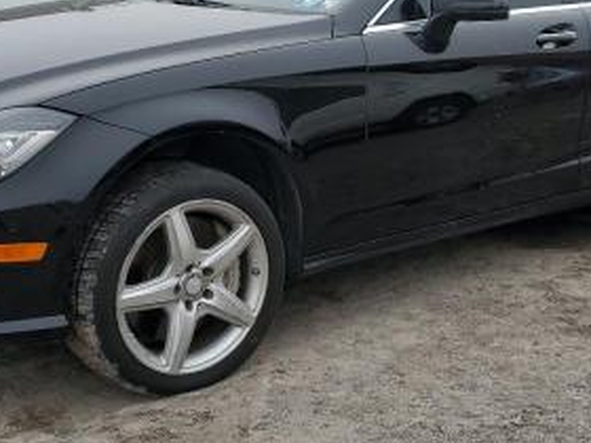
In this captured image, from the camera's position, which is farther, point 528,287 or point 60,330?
point 528,287

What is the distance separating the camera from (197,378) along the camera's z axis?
11.6ft

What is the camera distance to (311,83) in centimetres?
370

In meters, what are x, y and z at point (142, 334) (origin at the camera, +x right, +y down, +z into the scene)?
(-0.48, 0.36, 3.57)

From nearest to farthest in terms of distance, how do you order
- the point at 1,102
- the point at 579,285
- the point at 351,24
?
the point at 1,102 → the point at 351,24 → the point at 579,285

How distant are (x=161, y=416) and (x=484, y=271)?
1.87 m

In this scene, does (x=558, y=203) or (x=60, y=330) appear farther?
(x=558, y=203)

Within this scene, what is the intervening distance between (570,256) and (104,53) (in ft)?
7.97

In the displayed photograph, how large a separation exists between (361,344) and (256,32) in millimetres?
1151

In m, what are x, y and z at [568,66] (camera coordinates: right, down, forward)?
(1.12, -0.63, 4.52)

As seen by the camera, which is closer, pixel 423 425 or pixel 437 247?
pixel 423 425

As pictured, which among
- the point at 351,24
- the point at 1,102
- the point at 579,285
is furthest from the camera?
the point at 579,285

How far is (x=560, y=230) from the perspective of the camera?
5.39m

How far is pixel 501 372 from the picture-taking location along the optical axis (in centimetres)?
370

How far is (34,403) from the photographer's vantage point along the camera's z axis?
11.5ft

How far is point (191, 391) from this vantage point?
3.53 metres

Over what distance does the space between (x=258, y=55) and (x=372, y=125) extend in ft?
1.62

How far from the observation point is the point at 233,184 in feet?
11.4

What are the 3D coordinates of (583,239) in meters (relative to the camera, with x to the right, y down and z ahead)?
(1.36, 0.08, 5.24)

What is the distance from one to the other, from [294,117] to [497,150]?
1020 millimetres

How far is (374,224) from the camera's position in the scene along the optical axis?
156 inches

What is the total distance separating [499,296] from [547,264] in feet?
1.66

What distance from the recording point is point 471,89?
414 cm
